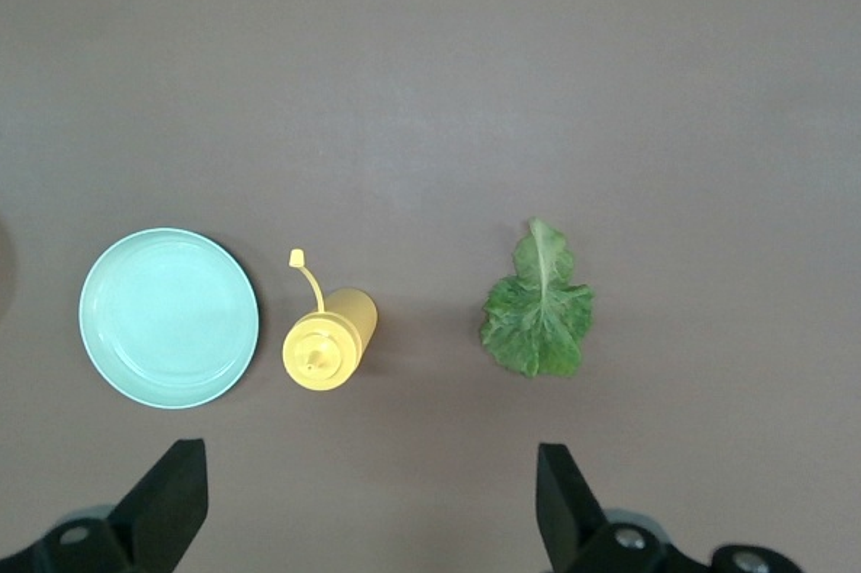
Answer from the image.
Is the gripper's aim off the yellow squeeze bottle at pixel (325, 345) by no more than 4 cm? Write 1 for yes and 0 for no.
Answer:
0
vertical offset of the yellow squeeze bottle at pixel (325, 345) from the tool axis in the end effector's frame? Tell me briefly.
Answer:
Shift 4.7 cm down.
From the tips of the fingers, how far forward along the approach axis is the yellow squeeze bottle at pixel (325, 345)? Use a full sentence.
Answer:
In the pointing direction, the distance still to close between the jaws and the yellow squeeze bottle at pixel (325, 345) is 28.2 cm.
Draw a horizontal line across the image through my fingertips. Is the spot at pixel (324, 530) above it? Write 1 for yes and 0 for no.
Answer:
0.
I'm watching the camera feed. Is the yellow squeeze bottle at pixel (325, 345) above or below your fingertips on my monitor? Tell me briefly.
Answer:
In the image, the yellow squeeze bottle at pixel (325, 345) is above the fingertips.
